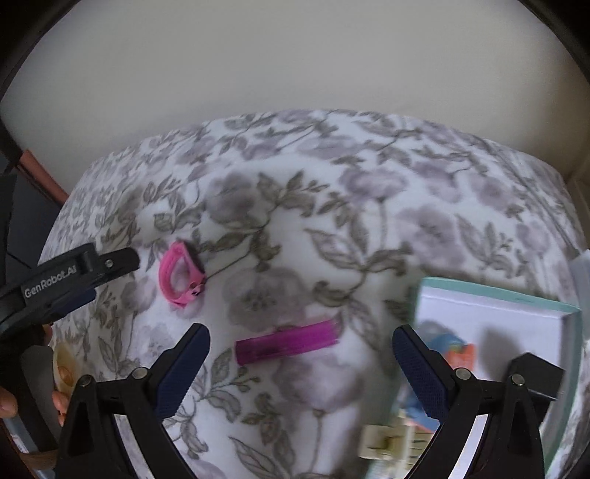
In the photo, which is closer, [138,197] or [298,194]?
[298,194]

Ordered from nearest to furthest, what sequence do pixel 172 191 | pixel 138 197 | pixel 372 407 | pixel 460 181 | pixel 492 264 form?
pixel 372 407, pixel 492 264, pixel 460 181, pixel 172 191, pixel 138 197

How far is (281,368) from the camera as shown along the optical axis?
15.9 cm

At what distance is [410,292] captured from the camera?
166mm

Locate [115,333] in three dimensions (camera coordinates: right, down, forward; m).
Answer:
(-0.217, 0.088, 0.194)

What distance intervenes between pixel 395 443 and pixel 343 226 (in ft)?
0.568

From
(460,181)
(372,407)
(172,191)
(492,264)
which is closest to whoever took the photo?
(372,407)

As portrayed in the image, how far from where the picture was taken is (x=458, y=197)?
0.191 metres

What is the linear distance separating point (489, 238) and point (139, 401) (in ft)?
0.912

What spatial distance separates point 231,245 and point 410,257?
0.164m

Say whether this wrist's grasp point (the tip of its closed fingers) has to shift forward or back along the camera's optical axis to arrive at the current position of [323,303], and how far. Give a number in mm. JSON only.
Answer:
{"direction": "forward", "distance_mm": 46}

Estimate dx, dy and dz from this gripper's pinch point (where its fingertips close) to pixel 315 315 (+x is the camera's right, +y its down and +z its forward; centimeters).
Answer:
(1.2, 0.7, 4.3)

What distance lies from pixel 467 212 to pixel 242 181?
247 millimetres

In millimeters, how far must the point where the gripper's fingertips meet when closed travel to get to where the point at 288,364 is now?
54

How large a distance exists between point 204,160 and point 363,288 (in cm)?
27.1

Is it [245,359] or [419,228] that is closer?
[245,359]

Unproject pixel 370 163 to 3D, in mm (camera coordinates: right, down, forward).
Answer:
(79, -106, 225)

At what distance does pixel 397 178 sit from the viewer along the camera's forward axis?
0.212m

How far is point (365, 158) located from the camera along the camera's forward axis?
23.0 cm

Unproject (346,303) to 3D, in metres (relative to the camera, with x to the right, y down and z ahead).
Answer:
(0.037, 0.034, 0.172)

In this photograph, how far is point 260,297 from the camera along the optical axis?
18.6 cm

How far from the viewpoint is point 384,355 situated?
150 mm

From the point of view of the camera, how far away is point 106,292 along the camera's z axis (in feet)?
0.728

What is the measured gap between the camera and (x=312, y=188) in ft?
0.728

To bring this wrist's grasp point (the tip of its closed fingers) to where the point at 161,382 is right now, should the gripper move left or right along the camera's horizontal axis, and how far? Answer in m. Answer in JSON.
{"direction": "left", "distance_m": 0.049}

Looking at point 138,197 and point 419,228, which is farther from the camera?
point 138,197

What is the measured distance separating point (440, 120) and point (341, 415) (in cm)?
38.9
